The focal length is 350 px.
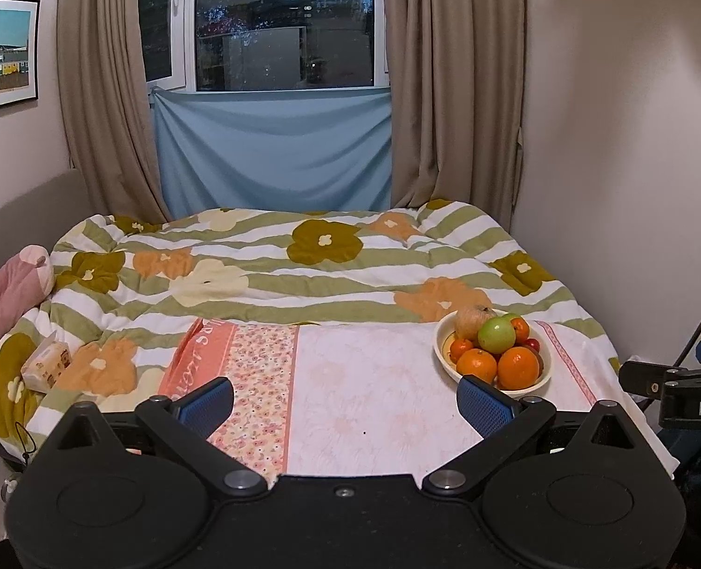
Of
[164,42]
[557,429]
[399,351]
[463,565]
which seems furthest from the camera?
[164,42]

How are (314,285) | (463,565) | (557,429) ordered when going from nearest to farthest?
(463,565) < (557,429) < (314,285)

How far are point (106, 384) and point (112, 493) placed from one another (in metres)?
0.83

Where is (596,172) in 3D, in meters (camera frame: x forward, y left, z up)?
(0.979, -0.891, 0.418)

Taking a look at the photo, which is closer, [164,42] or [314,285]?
[314,285]

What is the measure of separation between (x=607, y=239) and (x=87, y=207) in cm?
221.7

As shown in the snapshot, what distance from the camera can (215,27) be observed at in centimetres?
121.5

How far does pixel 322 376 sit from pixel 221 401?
0.37m

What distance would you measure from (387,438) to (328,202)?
4.728 feet

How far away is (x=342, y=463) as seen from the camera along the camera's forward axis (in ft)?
1.19

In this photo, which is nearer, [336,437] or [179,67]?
[336,437]

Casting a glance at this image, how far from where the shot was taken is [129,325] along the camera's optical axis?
85.6 cm

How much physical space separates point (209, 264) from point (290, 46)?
1.09m

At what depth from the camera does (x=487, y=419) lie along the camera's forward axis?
0.11m

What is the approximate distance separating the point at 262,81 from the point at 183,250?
88.6cm

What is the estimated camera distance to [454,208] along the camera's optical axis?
4.424ft

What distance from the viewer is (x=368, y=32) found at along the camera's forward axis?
4.376 feet

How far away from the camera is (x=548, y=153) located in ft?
4.08

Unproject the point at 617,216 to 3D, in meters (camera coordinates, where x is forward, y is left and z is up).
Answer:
(0.914, -0.912, 0.245)

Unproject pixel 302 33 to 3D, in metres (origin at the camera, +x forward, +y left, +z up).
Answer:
(1.306, 0.217, 1.179)

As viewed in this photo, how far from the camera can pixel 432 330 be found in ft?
1.90

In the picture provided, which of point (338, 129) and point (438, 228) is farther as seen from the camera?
point (338, 129)

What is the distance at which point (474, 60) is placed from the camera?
1.21 meters
